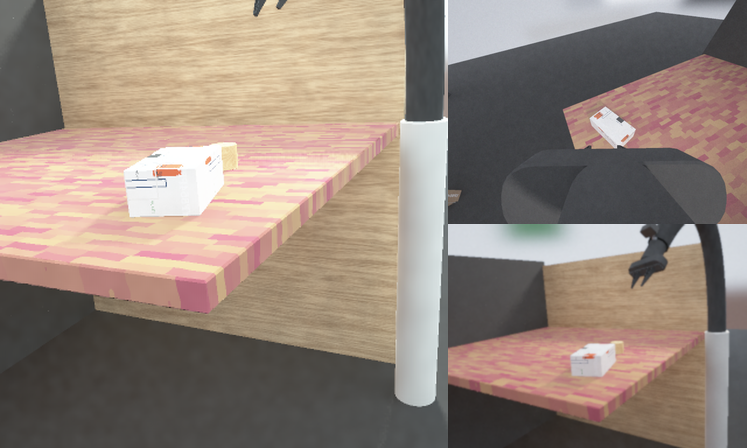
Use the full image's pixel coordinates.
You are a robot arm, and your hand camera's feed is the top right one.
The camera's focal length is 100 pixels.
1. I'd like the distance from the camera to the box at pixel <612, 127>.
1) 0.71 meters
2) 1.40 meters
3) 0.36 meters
3) 0.36 meters
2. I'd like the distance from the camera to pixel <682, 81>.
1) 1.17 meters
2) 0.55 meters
2) 0.55 meters
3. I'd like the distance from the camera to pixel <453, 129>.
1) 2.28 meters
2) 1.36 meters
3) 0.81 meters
2) 1.36 meters
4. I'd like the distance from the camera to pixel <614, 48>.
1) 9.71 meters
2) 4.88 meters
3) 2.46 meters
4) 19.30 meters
3) 2.46 meters
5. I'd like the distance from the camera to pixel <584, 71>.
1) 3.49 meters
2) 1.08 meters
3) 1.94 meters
3) 1.94 meters
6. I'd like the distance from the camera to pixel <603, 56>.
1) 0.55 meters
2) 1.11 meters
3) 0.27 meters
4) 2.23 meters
4) 2.23 meters
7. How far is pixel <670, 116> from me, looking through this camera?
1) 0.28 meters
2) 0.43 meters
2) 0.43 meters
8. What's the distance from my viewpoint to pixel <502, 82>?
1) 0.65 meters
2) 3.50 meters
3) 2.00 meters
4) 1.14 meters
3) 2.00 meters
